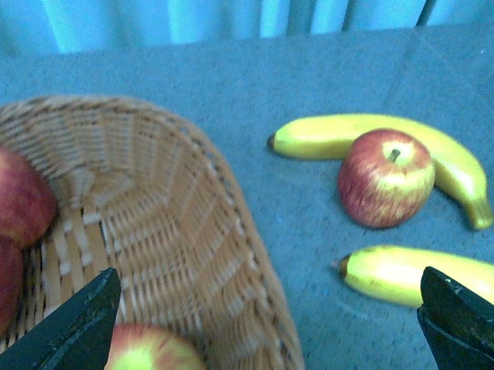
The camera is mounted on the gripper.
How much is the width of the red-yellow apple at pixel [385, 181]? Answer: Around 6.4 cm
How far does the long banana at pixel [385, 273] sit from the wicker basket at pixel [154, 208]? Answer: Around 17.3 cm
Which is more close to camera, the long banana at pixel [385, 273] or the wicker basket? Answer: The long banana
